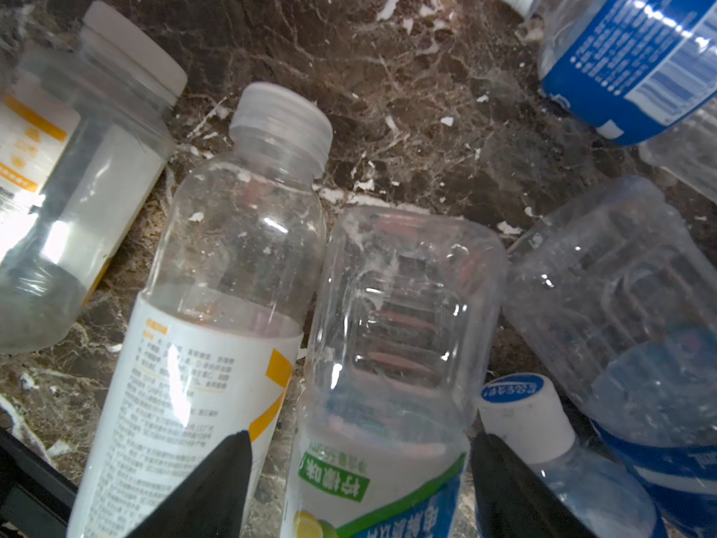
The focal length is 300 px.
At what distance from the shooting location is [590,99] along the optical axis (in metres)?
0.12

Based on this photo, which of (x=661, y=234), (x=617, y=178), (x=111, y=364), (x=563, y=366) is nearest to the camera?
(x=661, y=234)

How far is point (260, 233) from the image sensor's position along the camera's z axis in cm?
11.5

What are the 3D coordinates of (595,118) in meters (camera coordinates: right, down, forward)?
(0.098, -0.058, 0.125)

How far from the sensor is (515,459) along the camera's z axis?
0.244 feet

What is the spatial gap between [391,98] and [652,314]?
140mm

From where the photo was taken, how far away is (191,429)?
0.10 m

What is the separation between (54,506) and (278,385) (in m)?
0.18

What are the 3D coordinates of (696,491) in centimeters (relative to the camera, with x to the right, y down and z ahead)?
(10.8, 6.6, 9.3)

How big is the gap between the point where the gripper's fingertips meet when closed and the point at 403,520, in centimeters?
2.6

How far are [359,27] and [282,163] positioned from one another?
3.83 inches

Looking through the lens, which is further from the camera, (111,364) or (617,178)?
(111,364)

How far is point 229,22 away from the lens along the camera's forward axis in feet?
0.56

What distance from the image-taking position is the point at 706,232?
14.2cm

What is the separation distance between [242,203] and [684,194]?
201 millimetres

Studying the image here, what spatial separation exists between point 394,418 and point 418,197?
0.10m

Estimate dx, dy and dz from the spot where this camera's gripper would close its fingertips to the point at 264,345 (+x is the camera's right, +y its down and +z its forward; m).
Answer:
(-0.034, -0.027, 0.017)

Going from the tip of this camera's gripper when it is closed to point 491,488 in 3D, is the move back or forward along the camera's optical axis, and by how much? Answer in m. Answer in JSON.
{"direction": "back", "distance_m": 0.018}

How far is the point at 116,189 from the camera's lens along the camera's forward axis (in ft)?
0.47

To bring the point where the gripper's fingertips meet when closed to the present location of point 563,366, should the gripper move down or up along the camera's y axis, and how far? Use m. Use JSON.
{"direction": "up", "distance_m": 0.018}

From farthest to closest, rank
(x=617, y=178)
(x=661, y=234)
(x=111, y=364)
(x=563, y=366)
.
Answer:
(x=111, y=364)
(x=617, y=178)
(x=563, y=366)
(x=661, y=234)

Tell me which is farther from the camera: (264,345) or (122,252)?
(122,252)

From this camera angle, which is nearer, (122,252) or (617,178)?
(617,178)

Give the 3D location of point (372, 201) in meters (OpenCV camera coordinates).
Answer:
(0.008, -0.033, 0.161)

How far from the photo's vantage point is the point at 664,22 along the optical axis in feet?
0.31

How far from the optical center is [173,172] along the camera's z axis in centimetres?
17.3

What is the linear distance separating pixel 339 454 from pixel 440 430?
3.3 centimetres
